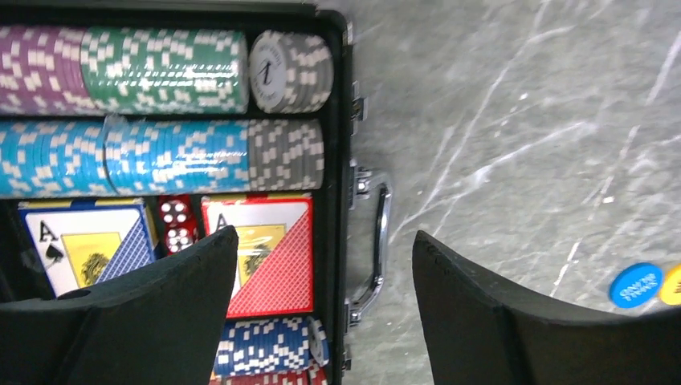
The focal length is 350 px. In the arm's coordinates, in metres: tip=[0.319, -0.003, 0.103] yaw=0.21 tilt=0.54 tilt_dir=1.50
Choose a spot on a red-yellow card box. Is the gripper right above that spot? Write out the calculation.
Red-yellow card box: at (271, 218)
Going straight down, the gripper lands at: (314, 192)
Gap right in the image ≈ -0.026 m
Gap up in the image ≈ -0.021 m
Image right, in the arm's axes = (cos(yaw), sin(yaw)) = (cos(0.21), sin(0.21)) = (0.978, 0.208)
Image up, in the arm's axes = (-sin(yaw), cos(yaw)) = (-0.208, 0.978)
Move = gap right × image right + gap up × image up = -0.026 × (0.978, 0.208) + (-0.021) × (-0.208, 0.978) = (-0.021, -0.026) m
Goal = tip + move = (0.319, -0.003) + (-0.021, -0.026) = (0.298, -0.029) m
Length of the move = √((-0.021)² + (-0.026)²) = 0.033 m
Lined up (within 0.02 m)? 0.033 ≥ 0.02, so no
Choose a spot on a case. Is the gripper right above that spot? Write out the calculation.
Case: at (353, 180)
Going straight down, the gripper lands at: (314, 192)
Gap right in the image ≈ 0.024 m
Gap up in the image ≈ 0.004 m
Image right, in the arm's axes = (cos(yaw), sin(yaw)) = (cos(0.21), sin(0.21)) = (0.978, 0.208)
Image up, in the arm's axes = (-sin(yaw), cos(yaw)) = (-0.208, 0.978)
Move = gap right × image right + gap up × image up = 0.024 × (0.978, 0.208) + 0.004 × (-0.208, 0.978) = (0.023, 0.009) m
Goal = tip + move = (0.319, -0.003) + (0.023, 0.009) = (0.342, 0.006) m
Length of the move = √(0.023² + 0.009²) = 0.025 m
Lined up (within 0.02 m)? 0.025 ≥ 0.02, so no
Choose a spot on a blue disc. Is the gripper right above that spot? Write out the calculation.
Blue disc: at (637, 284)
Going straight down, the gripper lands at: (314, 192)
Gap right in the image ≈ 0.302 m
Gap up in the image ≈ -0.122 m
Image right, in the arm's axes = (cos(yaw), sin(yaw)) = (cos(0.21), sin(0.21)) = (0.978, 0.208)
Image up, in the arm's axes = (-sin(yaw), cos(yaw)) = (-0.208, 0.978)
Move = gap right × image right + gap up × image up = 0.302 × (0.978, 0.208) + (-0.122) × (-0.208, 0.978) = (0.321, -0.056) m
Goal = tip + move = (0.319, -0.003) + (0.321, -0.056) = (0.640, -0.059) m
Length of the move = √(0.321² + (-0.056)²) = 0.326 m
Lined up (within 0.02 m)? 0.326 ≥ 0.02, so no
